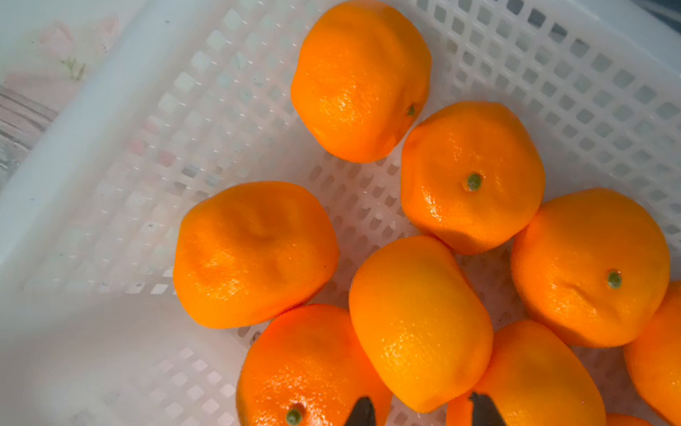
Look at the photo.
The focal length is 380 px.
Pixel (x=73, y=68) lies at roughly 30.6 centimeters from the camera.
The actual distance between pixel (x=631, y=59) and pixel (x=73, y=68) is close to 35.0 centimeters.
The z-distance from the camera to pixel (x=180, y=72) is 16.5 centimeters.
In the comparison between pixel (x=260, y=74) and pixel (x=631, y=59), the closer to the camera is pixel (x=631, y=59).
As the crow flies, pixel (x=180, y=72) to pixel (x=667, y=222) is 23.9 centimeters.
